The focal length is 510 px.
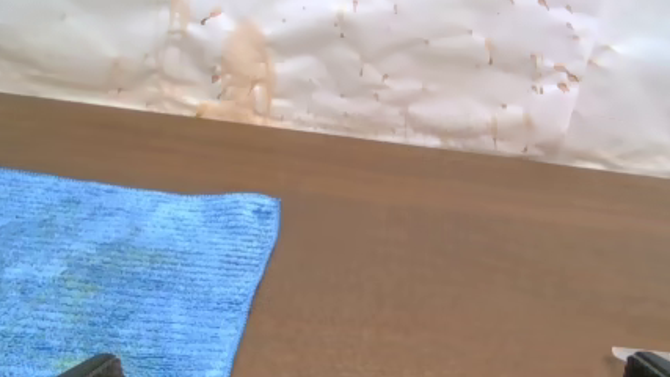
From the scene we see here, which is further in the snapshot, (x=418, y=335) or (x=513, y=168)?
(x=513, y=168)

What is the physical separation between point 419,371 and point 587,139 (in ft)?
1.409

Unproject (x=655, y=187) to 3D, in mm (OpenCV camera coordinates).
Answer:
(390, -1, 597)

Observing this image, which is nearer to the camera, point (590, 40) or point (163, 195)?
point (163, 195)

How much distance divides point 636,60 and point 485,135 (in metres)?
0.189

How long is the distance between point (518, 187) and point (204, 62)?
1.263ft

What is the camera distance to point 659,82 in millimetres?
579

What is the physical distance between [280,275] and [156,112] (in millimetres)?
332

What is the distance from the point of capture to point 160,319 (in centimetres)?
32.8

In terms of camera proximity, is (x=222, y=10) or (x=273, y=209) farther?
(x=222, y=10)

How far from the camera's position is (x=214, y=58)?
1.958 ft

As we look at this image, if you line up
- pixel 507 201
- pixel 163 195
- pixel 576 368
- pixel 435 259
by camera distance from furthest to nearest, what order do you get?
pixel 507 201 → pixel 163 195 → pixel 435 259 → pixel 576 368

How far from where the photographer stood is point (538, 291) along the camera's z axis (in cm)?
39.9

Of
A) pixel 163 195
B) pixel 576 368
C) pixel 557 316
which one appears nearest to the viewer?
pixel 576 368

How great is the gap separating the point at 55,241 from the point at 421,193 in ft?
1.068

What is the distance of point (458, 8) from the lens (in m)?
0.556

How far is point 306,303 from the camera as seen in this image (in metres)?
0.361

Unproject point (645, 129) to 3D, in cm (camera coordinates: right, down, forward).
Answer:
(38.2, -7.2, 60.4)

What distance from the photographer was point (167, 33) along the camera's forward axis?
1.921ft

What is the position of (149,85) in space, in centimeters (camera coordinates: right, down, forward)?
(-21.7, -12.1, 61.4)

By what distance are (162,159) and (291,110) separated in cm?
16.8

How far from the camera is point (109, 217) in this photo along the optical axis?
41.7 cm

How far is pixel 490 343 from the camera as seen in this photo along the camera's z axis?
0.344 m
